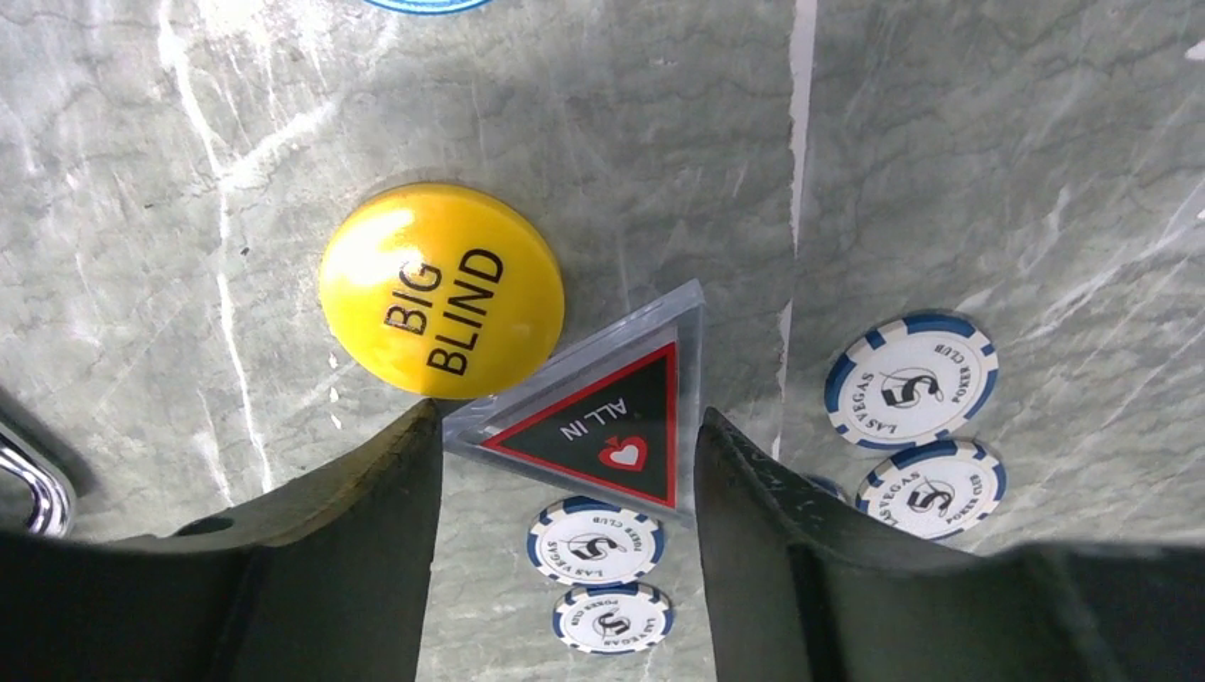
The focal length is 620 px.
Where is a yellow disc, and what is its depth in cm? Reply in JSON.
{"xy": [441, 290], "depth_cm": 12.5}
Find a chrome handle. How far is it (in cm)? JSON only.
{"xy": [51, 515], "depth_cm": 15.8}
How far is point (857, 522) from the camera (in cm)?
8.2
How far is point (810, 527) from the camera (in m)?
0.078
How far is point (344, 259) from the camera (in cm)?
12.0
